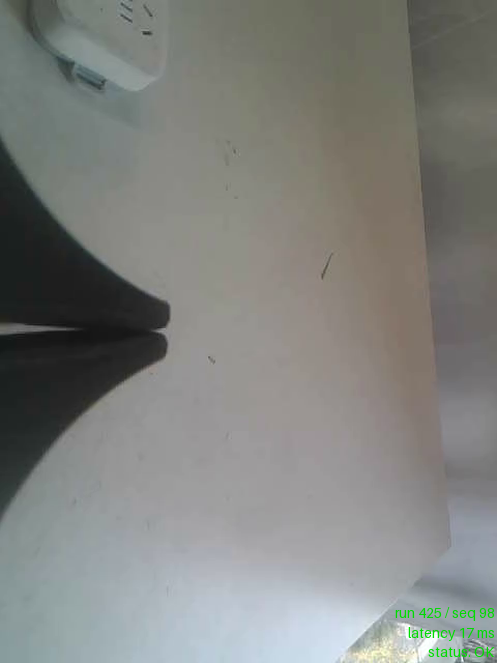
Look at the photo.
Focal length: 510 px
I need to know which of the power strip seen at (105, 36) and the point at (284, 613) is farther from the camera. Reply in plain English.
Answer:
Of the pair the power strip seen at (105, 36) and the point at (284, 613), the one farther out is the point at (284, 613).
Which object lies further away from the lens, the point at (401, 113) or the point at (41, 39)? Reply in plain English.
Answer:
Of the point at (401, 113) and the point at (41, 39), the camera is farther from the point at (401, 113).
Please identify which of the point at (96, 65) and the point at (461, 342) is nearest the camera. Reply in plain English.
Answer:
In the comparison between the point at (96, 65) and the point at (461, 342), the closer to the camera is the point at (96, 65).
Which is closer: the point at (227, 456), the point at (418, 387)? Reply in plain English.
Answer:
Between the point at (227, 456) and the point at (418, 387), the one that comes first in depth is the point at (227, 456).
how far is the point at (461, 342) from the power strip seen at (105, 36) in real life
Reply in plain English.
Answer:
The estimated distance from the point at (461, 342) to the power strip seen at (105, 36) is 53.5 cm.
